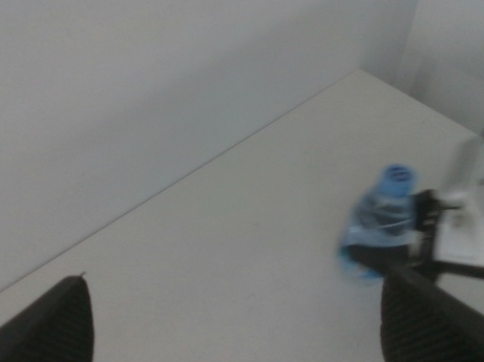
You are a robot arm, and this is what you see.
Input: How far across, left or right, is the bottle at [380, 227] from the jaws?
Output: It's 0.160 meters right.
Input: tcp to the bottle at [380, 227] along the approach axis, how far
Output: Looks like 0.339 meters.
